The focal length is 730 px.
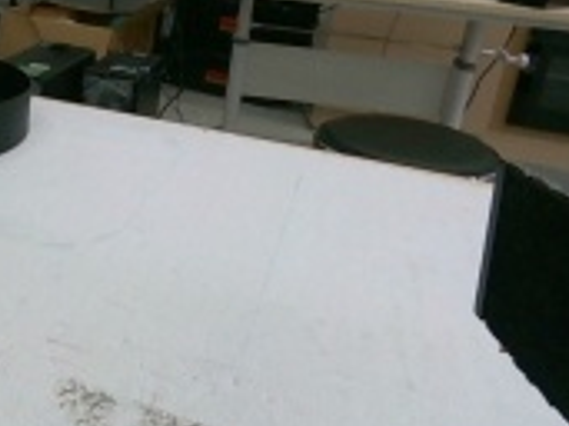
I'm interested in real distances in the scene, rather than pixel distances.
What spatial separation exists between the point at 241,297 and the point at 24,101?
19.5cm

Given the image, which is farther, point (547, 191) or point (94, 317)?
point (94, 317)

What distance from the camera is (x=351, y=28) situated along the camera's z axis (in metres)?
2.526

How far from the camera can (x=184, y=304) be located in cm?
28.4

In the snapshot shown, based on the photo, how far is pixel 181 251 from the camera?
325 mm

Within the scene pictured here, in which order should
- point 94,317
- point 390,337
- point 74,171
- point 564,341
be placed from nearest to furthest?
point 564,341 < point 94,317 < point 390,337 < point 74,171

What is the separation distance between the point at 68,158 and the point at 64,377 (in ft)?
0.660

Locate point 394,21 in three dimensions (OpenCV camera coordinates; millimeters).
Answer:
(350, -637, 2488)

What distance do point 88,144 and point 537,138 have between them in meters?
2.368

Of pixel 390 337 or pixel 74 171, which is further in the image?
pixel 74 171

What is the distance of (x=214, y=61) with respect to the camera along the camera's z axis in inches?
115.32

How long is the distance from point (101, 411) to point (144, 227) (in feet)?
0.438

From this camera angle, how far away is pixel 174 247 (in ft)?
1.070

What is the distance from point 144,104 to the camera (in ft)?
6.274

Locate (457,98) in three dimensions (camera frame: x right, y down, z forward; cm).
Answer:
(43.0, -29.8, 197.5)

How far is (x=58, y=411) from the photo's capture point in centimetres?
21.3

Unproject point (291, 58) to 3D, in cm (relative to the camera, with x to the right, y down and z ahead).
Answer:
(1.1, -40.8, 193.0)

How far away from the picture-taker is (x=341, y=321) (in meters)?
0.296

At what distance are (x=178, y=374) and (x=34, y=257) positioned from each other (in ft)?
0.303

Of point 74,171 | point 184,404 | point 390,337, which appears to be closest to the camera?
point 184,404

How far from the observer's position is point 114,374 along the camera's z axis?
0.773ft

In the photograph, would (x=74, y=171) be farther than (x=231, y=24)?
No

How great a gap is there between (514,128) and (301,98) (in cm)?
94.2
